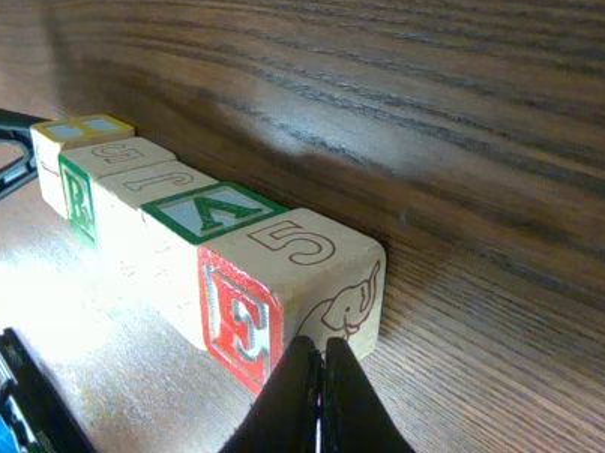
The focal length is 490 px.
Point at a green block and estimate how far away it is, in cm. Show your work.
Position in the image: (77, 185)
Edges: (73, 163), (84, 235)
Span in the image = √((84 - 73)² + (235 - 163)²) = 73 px
Real span ≈ 2.4 cm
Depth = focal length × real span / span in the image = 490 × 2.4 / 73 = 16.1 cm
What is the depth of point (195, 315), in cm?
11.7
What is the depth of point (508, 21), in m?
0.080
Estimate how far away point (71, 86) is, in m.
0.228
